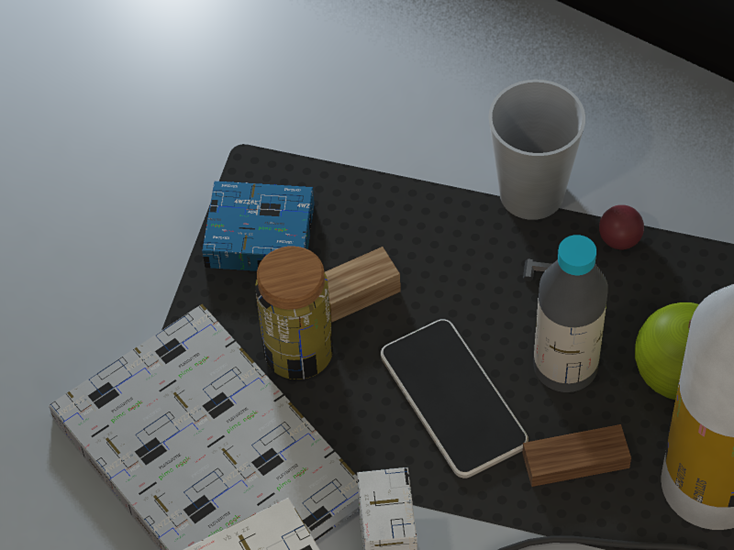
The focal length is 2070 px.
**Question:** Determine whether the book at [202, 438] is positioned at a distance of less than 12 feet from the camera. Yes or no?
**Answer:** Yes

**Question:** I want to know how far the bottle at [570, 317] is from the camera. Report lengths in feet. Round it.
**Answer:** 5 feet

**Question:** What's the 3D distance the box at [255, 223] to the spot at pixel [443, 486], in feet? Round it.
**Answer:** 1 foot

